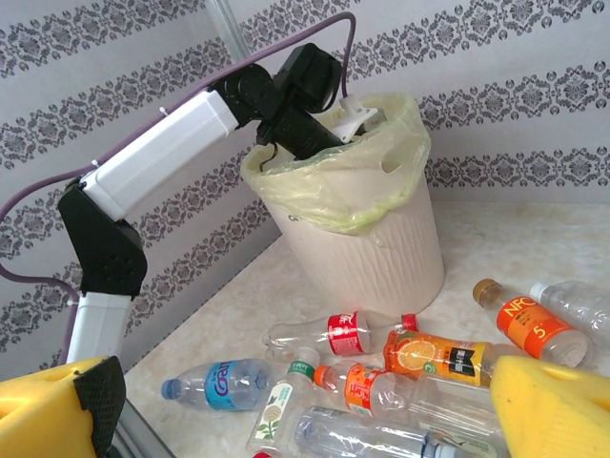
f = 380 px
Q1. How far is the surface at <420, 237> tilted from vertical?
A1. 5 deg

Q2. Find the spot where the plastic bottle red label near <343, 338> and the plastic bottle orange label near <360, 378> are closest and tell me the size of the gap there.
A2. 5 centimetres

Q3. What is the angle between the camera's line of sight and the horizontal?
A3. 26 deg

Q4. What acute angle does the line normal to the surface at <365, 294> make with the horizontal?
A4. 5 deg

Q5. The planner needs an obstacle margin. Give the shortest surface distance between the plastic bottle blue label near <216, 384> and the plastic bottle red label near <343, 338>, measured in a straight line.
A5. 14 centimetres

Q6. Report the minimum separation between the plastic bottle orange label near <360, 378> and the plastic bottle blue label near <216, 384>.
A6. 17 centimetres

